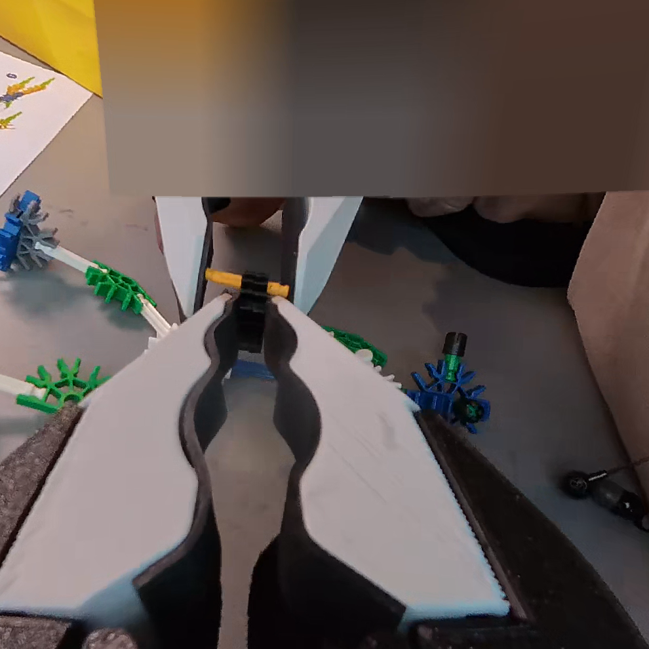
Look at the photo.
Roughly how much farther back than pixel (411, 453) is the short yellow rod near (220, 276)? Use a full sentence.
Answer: From the camera, the short yellow rod near (220, 276) is more distant than pixel (411, 453) by 0.068m.
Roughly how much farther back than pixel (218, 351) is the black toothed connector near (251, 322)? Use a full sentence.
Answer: From the camera, the black toothed connector near (251, 322) is more distant than pixel (218, 351) by 0.034m.
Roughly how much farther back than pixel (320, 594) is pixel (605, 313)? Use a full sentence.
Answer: From the camera, pixel (605, 313) is more distant than pixel (320, 594) by 0.253m.
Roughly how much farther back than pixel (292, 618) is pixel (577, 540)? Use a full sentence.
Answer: From the camera, pixel (577, 540) is more distant than pixel (292, 618) by 0.068m.
